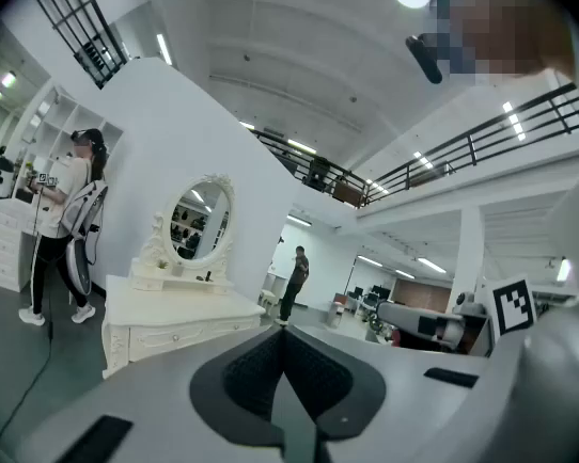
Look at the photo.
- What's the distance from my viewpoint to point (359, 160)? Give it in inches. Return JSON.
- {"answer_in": 188.2}
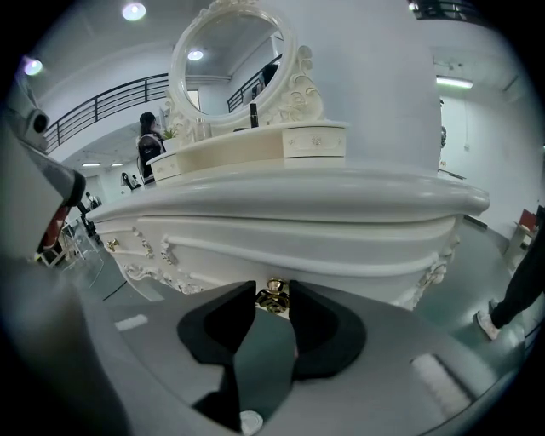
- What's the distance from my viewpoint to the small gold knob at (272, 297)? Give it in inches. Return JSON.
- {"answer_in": 3.8}
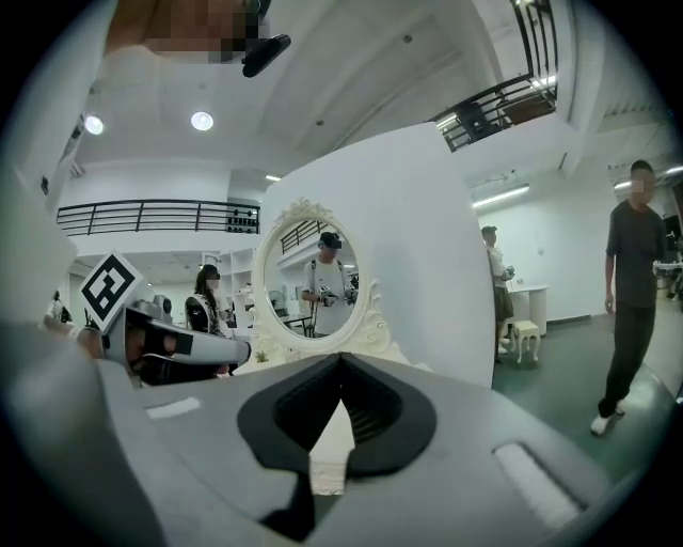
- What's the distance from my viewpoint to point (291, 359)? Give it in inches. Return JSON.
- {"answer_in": 24.1}
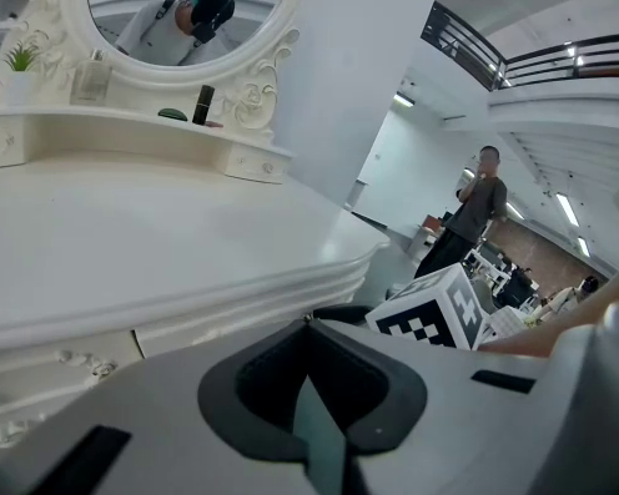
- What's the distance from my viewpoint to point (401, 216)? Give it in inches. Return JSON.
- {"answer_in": 143.4}
